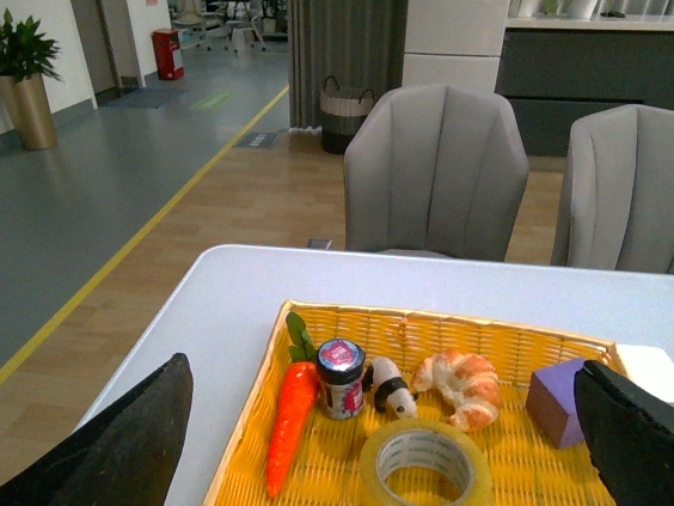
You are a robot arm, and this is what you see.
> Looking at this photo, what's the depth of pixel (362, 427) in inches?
19.3
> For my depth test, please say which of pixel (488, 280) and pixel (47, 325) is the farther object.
pixel (47, 325)
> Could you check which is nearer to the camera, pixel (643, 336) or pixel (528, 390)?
pixel (528, 390)
